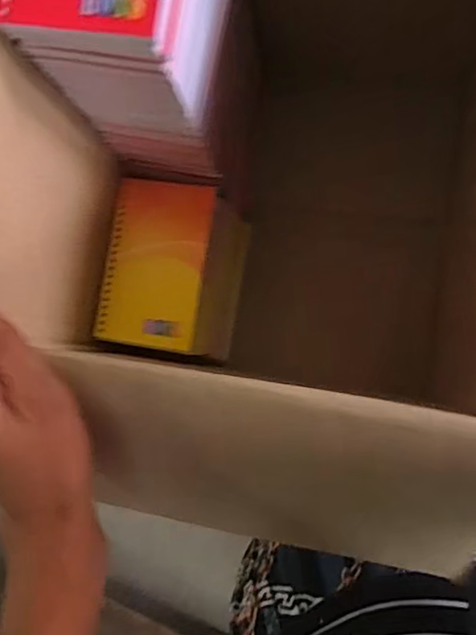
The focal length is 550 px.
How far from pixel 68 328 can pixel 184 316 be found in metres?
0.087

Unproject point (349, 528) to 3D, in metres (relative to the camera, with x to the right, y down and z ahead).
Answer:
(0.060, 0.113, 0.296)

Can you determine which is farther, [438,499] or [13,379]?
[438,499]

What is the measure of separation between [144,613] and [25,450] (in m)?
1.288

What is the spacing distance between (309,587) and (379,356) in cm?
20.7

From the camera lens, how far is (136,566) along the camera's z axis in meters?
1.343

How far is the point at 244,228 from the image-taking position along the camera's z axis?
1.678ft

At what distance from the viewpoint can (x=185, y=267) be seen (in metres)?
0.431

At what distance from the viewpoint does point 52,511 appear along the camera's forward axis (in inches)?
9.62

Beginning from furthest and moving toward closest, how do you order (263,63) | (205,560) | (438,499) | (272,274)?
(205,560), (272,274), (263,63), (438,499)

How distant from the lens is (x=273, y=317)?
1.741 feet

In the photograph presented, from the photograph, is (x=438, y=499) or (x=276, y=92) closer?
(x=438, y=499)

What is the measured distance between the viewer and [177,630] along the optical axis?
130.5 cm

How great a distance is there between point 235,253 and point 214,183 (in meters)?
0.088

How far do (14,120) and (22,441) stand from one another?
178 millimetres

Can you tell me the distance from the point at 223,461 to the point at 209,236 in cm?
21.0

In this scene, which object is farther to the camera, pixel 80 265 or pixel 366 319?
pixel 366 319

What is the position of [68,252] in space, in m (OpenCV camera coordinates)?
(-0.120, -0.047, 0.389)

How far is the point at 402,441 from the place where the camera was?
0.225 m

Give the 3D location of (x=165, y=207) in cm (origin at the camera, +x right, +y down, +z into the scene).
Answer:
(-5.8, -8.8, 43.6)

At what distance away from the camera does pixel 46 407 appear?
0.233m

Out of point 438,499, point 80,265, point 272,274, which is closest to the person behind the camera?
point 438,499

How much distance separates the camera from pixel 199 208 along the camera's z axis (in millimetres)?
429
